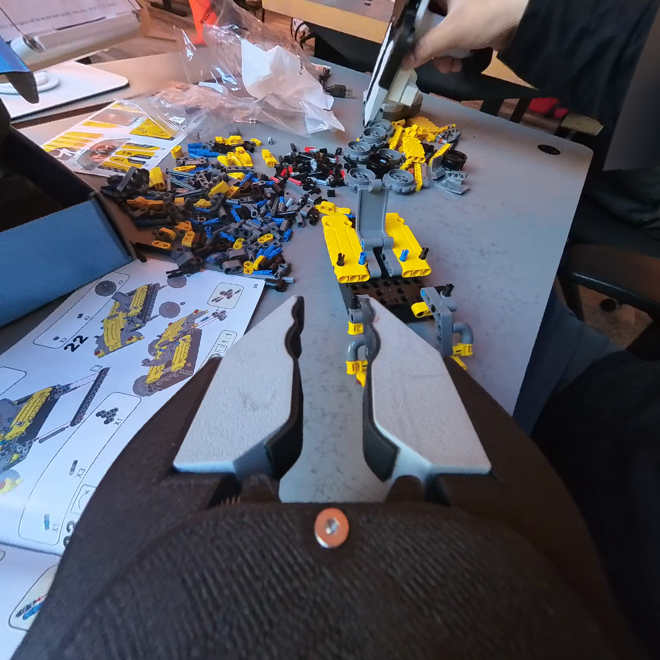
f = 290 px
> Nearer to camera: the half-built model at (374, 243), or pixel (296, 267)?
Options: the half-built model at (374, 243) | pixel (296, 267)
the half-built model at (374, 243)
> Would you say pixel (368, 334) or pixel (444, 75) is farther from the camera?
Options: pixel (444, 75) | pixel (368, 334)
pixel (444, 75)
> Tell me which of pixel (271, 44) and pixel (513, 152) is more distant from the lens.
Options: pixel (513, 152) | pixel (271, 44)
pixel (513, 152)
> Can you tell how far pixel (257, 257) is from the camera?
Options: 244 mm | 437 mm
244 mm
> distance the half-built model at (374, 243) and pixel (257, 257)
Options: 23 mm | 11 mm | 47 mm | 99 mm
99 mm
> Pixel (271, 44) from pixel (444, 75), distance?
Options: 187 mm | 373 mm
373 mm
